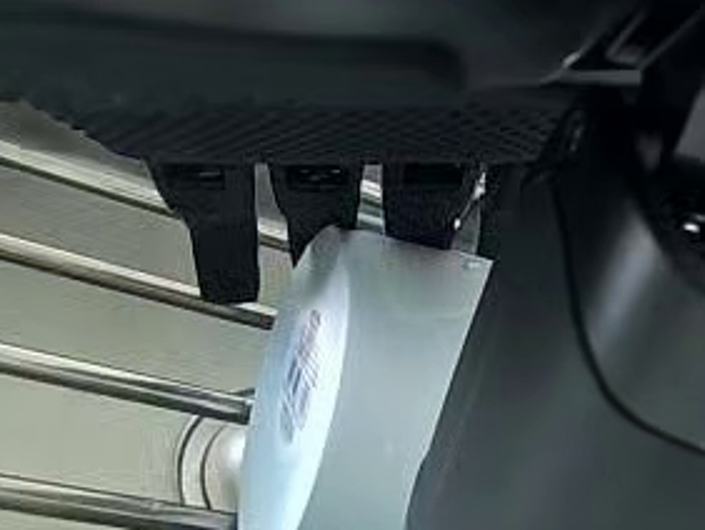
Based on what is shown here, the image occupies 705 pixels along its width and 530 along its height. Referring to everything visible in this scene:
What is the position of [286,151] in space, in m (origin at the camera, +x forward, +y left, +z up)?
(0.086, 0.007, 0.013)

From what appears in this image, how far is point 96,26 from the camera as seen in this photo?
5.8 cm

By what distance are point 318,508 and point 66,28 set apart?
90mm

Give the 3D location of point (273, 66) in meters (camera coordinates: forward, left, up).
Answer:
(0.061, 0.006, 0.016)

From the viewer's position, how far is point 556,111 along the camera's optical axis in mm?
75

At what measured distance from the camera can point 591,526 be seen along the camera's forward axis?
5.8cm

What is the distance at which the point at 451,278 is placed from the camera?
137 mm

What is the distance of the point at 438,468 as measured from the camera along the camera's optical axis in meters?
0.076

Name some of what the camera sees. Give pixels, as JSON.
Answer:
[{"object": "cup", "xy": [356, 421]}]

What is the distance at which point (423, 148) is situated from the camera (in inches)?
3.23

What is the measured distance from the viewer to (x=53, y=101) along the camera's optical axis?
0.225 ft

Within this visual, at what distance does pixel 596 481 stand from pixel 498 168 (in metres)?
0.073

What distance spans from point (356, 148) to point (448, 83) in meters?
0.023

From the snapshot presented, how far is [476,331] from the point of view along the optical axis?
0.237ft
